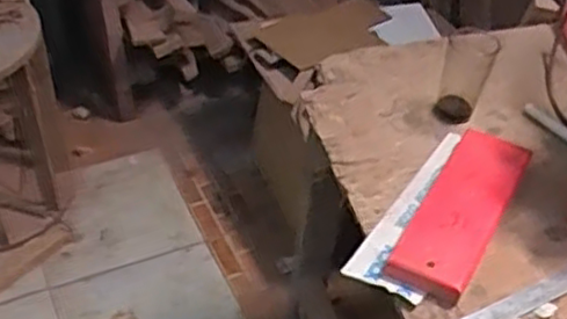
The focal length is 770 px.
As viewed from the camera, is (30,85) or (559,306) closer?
(559,306)

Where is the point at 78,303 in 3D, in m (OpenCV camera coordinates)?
(-0.475, 0.332, 1.726)

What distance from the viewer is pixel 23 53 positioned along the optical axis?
1.60m

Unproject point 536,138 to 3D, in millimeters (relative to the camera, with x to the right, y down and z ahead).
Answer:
(358, -28, 1121)

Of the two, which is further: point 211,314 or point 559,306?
point 211,314

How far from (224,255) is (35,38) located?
0.67 meters

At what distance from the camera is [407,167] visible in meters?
1.06

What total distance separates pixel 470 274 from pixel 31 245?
1248 mm

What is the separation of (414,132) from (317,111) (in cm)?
14.4

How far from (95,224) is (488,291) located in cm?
122.0

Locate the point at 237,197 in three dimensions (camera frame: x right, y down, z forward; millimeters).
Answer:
(-123, 101, 1994)

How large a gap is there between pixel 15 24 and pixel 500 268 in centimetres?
124.5

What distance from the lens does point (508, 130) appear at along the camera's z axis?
114.5cm

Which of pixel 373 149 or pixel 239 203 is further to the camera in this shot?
pixel 239 203

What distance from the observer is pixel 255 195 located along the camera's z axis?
2.01m

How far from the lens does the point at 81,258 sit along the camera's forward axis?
182.6 centimetres

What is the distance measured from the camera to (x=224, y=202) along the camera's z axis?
6.538 feet

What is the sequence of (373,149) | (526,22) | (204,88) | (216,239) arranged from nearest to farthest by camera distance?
(373,149) < (526,22) < (216,239) < (204,88)

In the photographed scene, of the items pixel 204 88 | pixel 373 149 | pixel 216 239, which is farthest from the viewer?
pixel 204 88

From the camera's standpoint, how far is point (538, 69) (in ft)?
4.05

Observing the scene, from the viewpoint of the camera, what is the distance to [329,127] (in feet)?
3.67

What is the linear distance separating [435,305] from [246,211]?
109.6cm

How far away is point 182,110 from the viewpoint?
229.0cm
